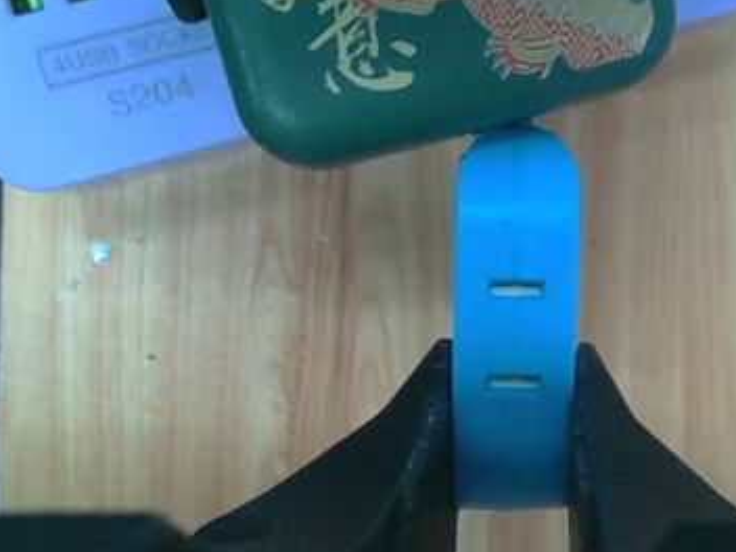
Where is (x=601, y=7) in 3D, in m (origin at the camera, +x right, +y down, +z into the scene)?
(0.028, -0.033, 0.105)

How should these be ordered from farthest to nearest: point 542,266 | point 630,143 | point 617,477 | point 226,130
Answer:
1. point 630,143
2. point 226,130
3. point 542,266
4. point 617,477

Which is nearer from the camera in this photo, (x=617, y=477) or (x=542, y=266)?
(x=617, y=477)

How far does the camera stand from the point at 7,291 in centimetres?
20.3

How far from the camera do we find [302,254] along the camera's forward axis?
0.661 feet

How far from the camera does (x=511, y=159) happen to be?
0.377 feet

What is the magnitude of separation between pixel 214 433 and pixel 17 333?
4.5 centimetres

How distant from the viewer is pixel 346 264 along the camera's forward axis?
0.662ft

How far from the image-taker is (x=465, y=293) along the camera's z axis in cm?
11.6

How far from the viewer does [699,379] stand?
20.5cm

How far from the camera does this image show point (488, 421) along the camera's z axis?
0.353ft

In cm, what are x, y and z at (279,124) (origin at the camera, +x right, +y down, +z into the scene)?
(-1.0, -1.8, 10.8)

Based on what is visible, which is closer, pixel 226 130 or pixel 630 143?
pixel 226 130

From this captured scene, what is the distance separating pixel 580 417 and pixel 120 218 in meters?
0.124

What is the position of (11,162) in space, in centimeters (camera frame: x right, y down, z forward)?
(-5.9, -2.0, 16.8)

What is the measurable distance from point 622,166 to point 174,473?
0.391 ft

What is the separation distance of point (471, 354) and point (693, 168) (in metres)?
0.108

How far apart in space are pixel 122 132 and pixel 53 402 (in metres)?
0.067

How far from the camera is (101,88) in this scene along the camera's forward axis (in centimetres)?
16.7

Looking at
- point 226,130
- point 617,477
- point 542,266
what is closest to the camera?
point 617,477

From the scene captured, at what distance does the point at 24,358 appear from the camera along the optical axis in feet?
0.671

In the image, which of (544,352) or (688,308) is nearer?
(544,352)

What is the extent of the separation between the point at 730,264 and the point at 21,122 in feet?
0.489
